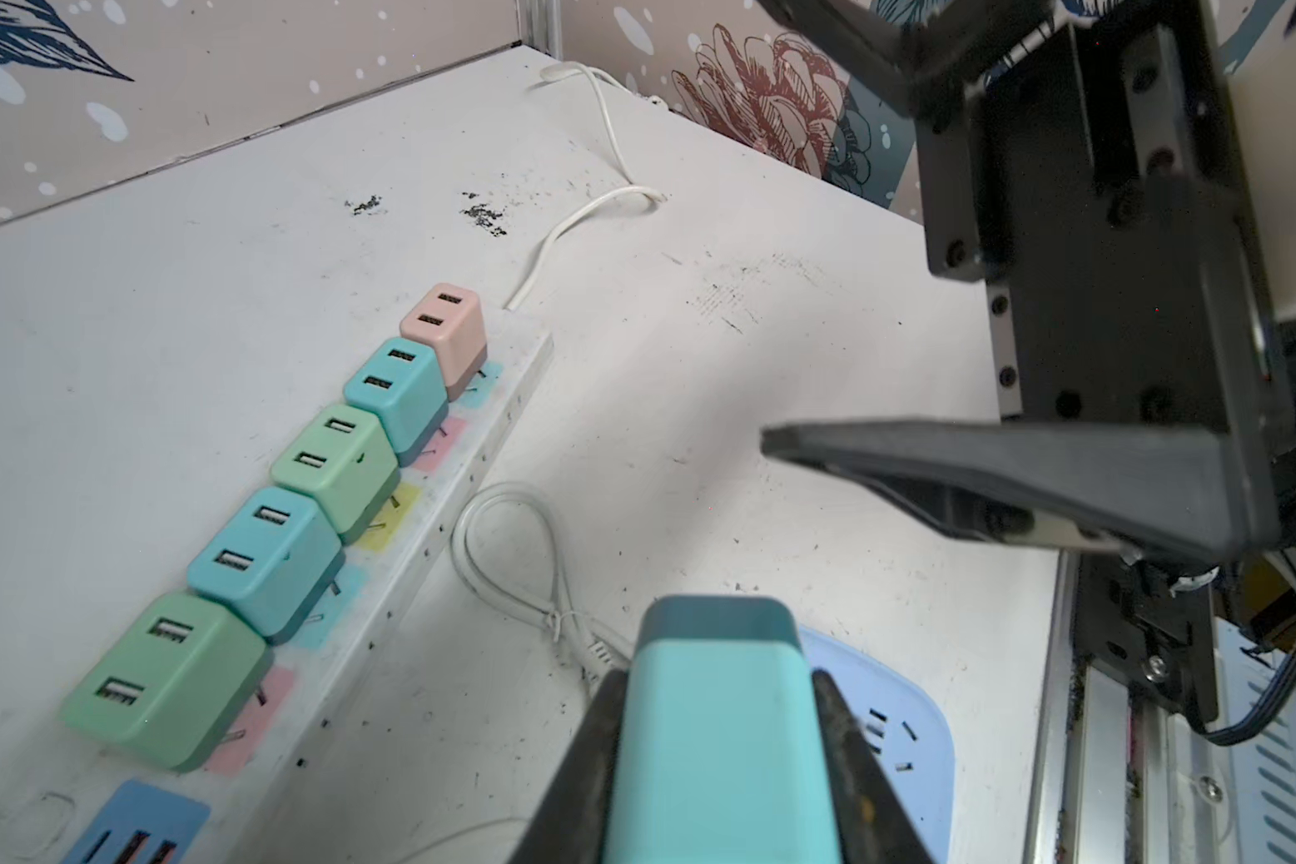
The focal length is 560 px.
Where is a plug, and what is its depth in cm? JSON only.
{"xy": [161, 697], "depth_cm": 17.5}
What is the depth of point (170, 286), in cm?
37.5
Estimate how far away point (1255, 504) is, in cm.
9.8
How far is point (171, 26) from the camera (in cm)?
45.3
